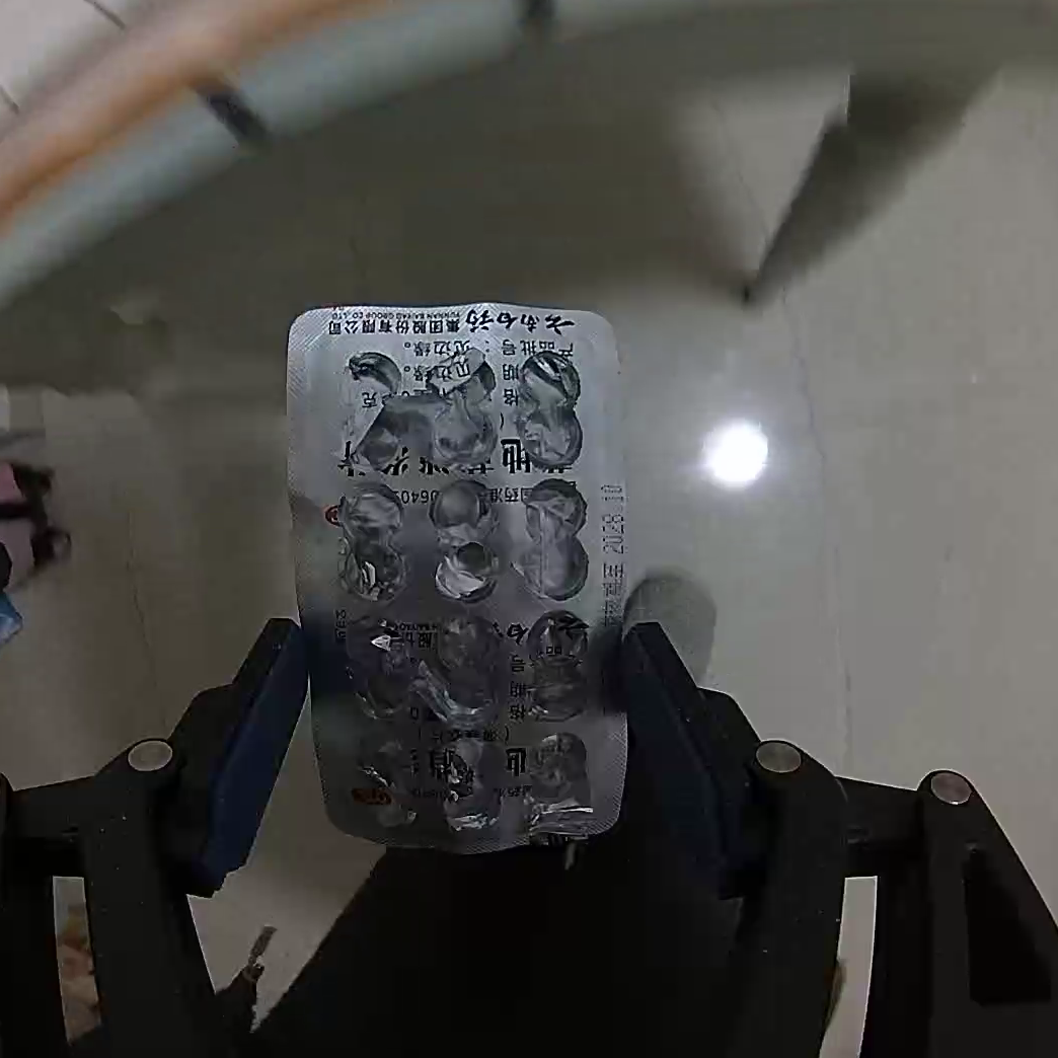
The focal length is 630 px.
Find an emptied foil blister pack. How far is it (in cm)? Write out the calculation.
Location: (453, 444)
Edge pixels: (297, 582), (624, 575)
Size in pixels = sqrt((624 - 297)^2 + (582 - 575)^2) = 327 px
Real size ≈ 6.4 cm
Depth = focal length * real size / size in pixels = 630 * 6.4 / 327 = 12.3 cm
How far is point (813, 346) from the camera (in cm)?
73.6
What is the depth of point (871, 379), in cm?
71.4
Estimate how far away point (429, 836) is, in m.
0.12
